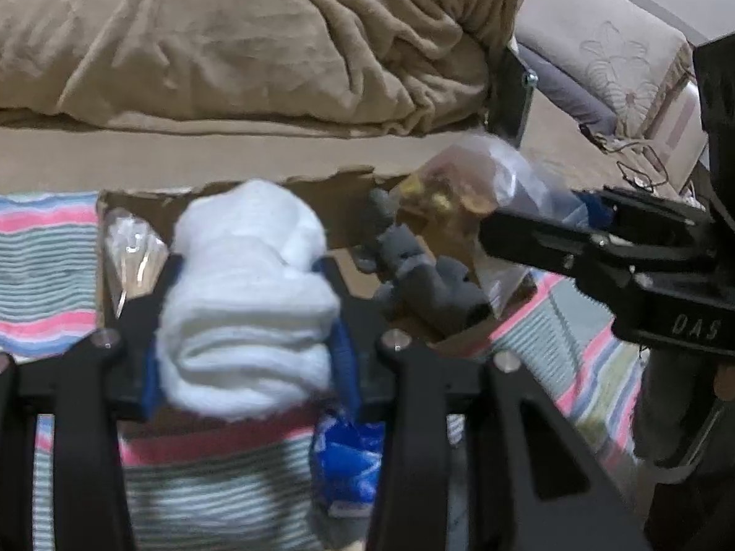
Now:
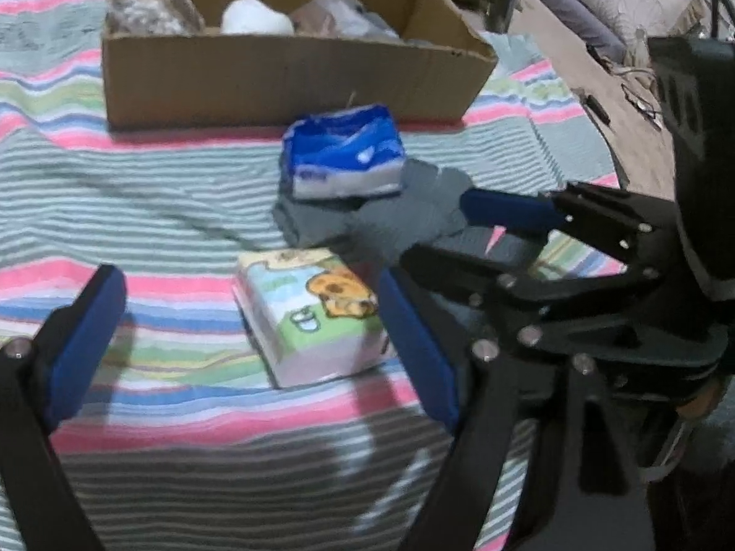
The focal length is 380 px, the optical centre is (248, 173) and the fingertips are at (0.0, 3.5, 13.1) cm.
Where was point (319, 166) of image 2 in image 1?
[356, 498]
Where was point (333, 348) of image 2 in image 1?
out of view
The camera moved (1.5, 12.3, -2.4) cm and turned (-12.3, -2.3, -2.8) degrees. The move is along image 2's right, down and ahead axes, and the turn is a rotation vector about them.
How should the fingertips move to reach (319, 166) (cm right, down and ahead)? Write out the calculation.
In image 1: (356, 498)
Lens distortion: too large to triangulate
Estimated depth ≈ 17.0 cm
Right of the camera = (x − centre x) × depth / focal length = (319 − 248) × 17.0 / 380 = 3.2 cm
Down from the camera = (y − centre y) × depth / focal length = (166 − 173) × 17.0 / 380 = -0.3 cm
Offset = (right, down, depth) − fingertips = (3.2, -0.3, 17.0) − (0.0, 3.5, 13.1) = (3.2, -3.8, 3.9) cm
Would closing now pinch that exact spot? no
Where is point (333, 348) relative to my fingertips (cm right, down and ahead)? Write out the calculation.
In image 1: out of view, so can't triangulate
Estimated depth ≈ 11.3 cm
Right of the camera ≈ 2.8 cm
Down from the camera ≈ 5.7 cm
Offset = (right, down, depth) − fingertips = (2.8, 5.7, 11.3) − (0.0, 3.5, 13.1) = (2.8, 2.2, -1.8) cm
Would closing now pinch that exact spot? maybe
